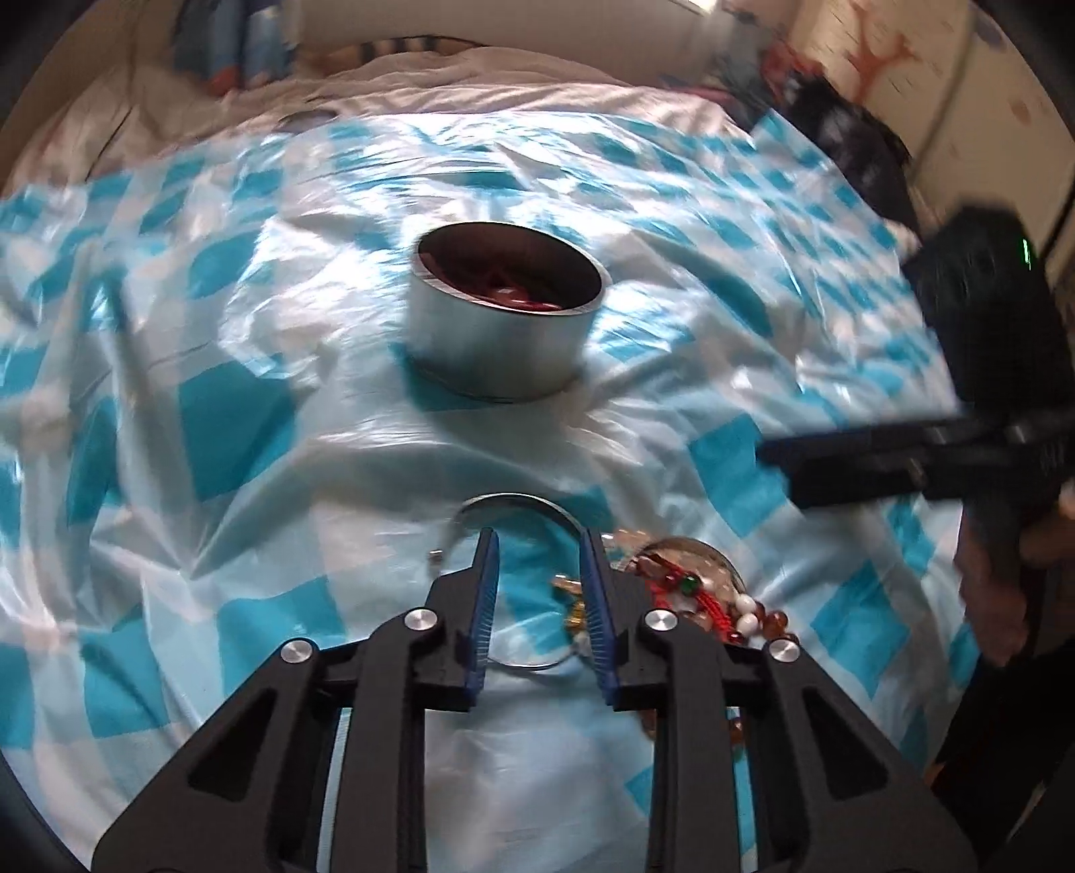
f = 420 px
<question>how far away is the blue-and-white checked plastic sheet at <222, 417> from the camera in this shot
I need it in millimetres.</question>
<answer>about 140 mm</answer>
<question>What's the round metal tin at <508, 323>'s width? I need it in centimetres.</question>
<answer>about 8.1 cm</answer>
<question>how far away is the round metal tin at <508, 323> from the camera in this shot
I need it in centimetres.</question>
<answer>about 15.8 cm</answer>
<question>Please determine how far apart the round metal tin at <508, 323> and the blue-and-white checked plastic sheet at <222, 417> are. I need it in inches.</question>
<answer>about 5.1 in</answer>
